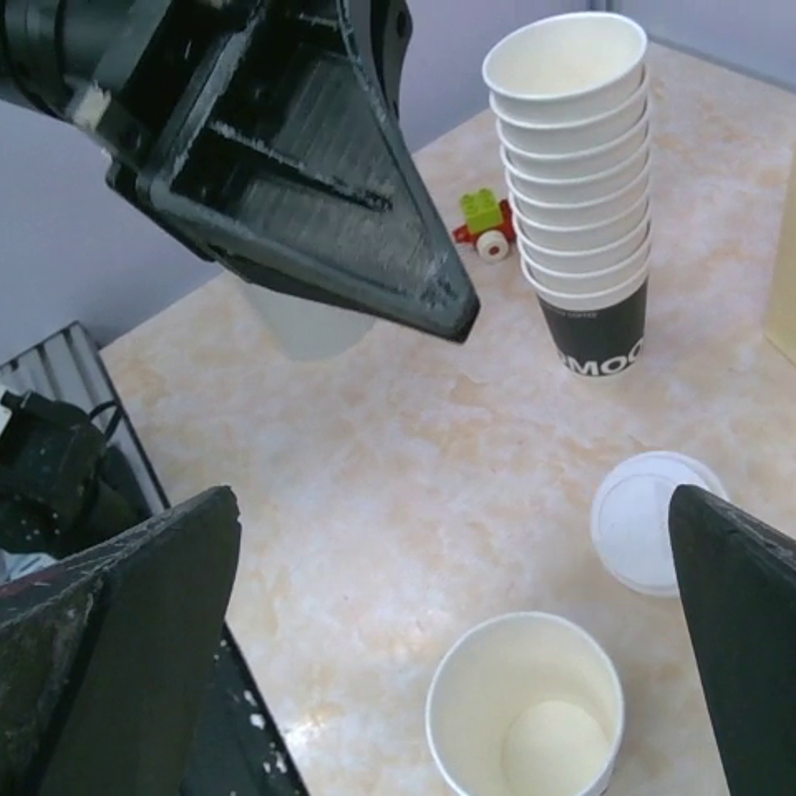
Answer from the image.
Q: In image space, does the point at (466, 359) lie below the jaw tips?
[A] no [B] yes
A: [A]
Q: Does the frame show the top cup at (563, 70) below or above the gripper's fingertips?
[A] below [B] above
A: [B]
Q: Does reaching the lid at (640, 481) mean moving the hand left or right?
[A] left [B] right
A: [B]
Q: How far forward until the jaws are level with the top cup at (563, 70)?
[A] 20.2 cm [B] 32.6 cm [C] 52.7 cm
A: [B]
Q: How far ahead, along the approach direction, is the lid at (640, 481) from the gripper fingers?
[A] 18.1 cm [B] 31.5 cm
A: [A]
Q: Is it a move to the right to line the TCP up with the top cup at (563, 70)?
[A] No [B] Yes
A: [B]
